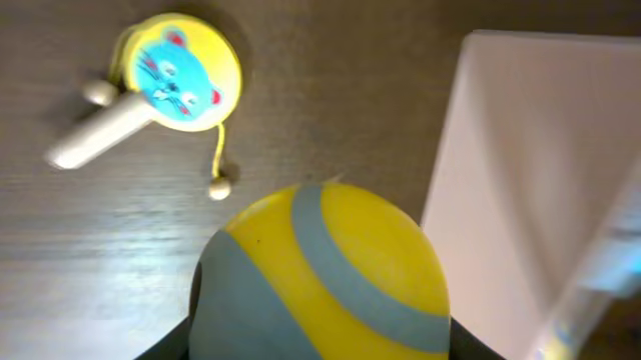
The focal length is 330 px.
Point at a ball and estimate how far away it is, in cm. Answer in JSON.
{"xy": [322, 286], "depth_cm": 5.8}
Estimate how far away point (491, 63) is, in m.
0.146
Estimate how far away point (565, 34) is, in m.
0.143
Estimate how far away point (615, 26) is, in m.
0.142
